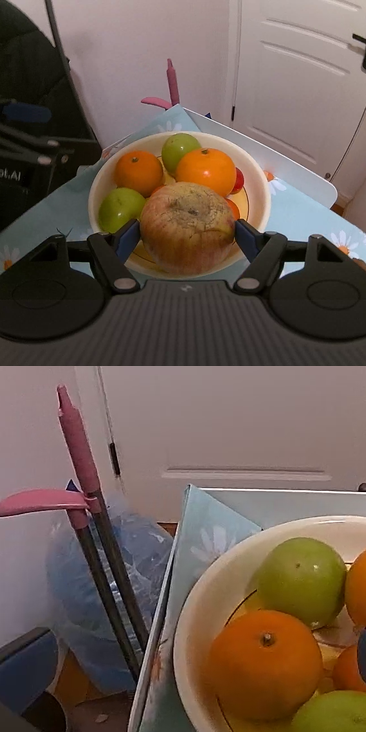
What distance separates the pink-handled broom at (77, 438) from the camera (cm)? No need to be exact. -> 43
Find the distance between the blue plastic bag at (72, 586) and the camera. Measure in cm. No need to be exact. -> 95
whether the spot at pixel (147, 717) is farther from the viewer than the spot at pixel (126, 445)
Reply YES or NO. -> NO
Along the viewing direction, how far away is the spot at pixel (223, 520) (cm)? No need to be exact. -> 33
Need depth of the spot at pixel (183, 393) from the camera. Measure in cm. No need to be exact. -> 121
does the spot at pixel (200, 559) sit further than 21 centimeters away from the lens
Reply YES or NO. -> YES
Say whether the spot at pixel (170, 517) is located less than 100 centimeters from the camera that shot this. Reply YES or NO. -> NO
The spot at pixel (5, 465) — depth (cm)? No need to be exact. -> 92
